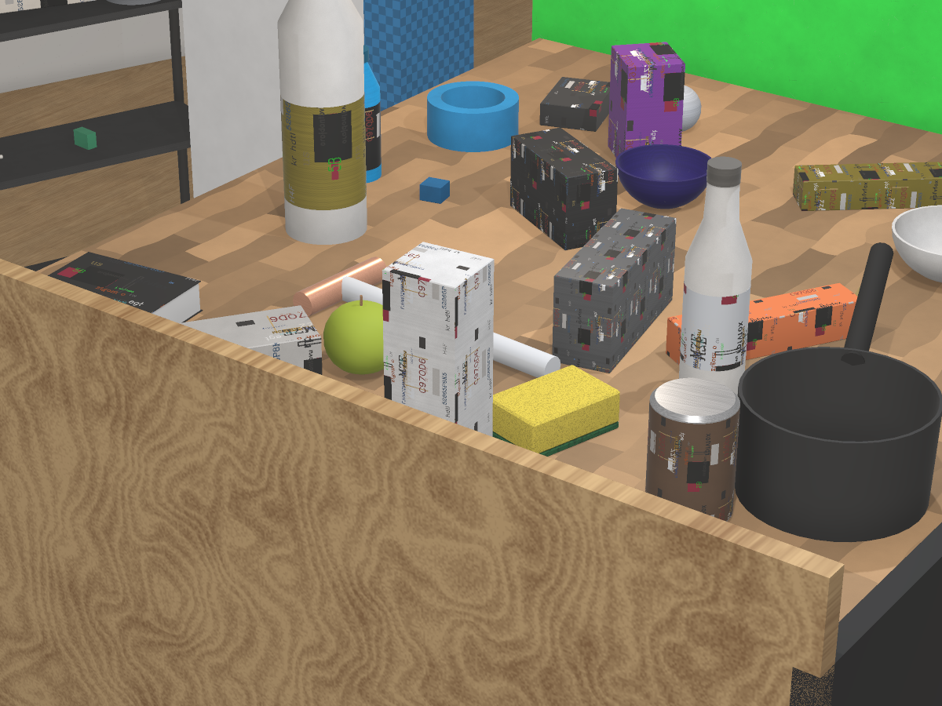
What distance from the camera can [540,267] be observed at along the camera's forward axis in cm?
225.9

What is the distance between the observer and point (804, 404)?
6.266 ft

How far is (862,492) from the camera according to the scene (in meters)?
1.763

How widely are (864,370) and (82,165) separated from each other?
6.482ft

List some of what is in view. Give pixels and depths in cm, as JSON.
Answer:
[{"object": "can", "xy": [693, 445], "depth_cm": 175.6}, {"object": "block", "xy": [434, 190], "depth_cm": 239.9}]

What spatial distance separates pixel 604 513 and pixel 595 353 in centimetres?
60.0

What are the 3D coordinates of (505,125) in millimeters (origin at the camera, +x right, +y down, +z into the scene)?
(40, -266, 2541)

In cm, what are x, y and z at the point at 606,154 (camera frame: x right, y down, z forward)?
(15.8, -23.1, 253.4)

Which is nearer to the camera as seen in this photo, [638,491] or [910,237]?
[638,491]

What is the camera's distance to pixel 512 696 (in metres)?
1.576

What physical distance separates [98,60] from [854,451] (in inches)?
155.61

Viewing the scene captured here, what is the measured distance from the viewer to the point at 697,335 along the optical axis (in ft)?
6.421

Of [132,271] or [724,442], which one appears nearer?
[724,442]

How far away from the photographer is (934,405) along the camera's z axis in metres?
1.827

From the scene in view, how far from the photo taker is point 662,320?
7.050ft

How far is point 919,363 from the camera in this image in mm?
2068

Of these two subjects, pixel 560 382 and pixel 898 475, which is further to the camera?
pixel 560 382

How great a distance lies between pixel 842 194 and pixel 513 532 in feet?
3.266
